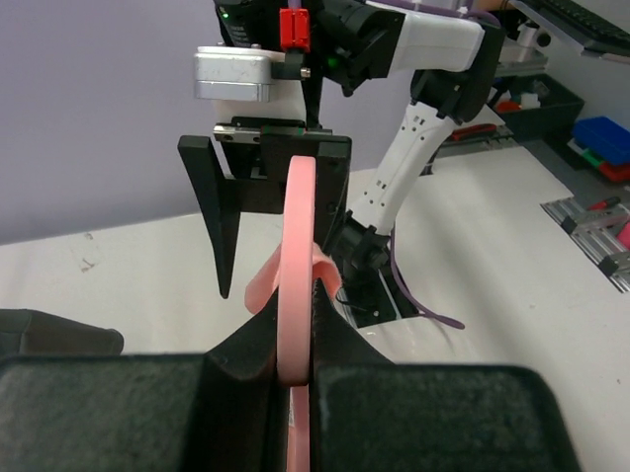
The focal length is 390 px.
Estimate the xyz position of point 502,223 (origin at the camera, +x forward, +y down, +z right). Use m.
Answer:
(0.813, -0.026, 0.402)

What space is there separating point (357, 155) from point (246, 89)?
0.706 meters

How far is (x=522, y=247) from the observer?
76.7cm

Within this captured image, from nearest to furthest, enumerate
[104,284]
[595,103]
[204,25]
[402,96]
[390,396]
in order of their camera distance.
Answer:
1. [390,396]
2. [204,25]
3. [104,284]
4. [402,96]
5. [595,103]

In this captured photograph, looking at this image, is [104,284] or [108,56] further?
[104,284]

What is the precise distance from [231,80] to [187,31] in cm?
52.0

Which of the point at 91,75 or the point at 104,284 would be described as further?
the point at 104,284

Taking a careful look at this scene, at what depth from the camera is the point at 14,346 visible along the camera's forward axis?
1.166 feet

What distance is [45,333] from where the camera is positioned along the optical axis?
1.297 feet

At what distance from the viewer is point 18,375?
0.034 m

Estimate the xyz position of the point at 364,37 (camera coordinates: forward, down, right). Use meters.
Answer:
(0.310, -0.161, 0.040)

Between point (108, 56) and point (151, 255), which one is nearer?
point (108, 56)

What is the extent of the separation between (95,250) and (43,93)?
291 millimetres

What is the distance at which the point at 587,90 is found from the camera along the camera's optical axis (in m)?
2.459

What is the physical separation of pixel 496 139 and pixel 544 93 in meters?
2.006

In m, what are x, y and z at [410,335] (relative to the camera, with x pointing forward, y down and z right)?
(0.631, 0.164, 0.158)

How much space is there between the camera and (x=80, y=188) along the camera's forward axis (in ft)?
2.536

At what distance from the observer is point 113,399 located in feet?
0.125

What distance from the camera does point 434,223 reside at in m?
0.811

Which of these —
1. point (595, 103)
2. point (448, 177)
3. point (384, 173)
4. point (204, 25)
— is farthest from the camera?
point (595, 103)

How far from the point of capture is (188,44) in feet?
2.103

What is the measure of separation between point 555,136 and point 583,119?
0.182m

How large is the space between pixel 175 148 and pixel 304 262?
754mm
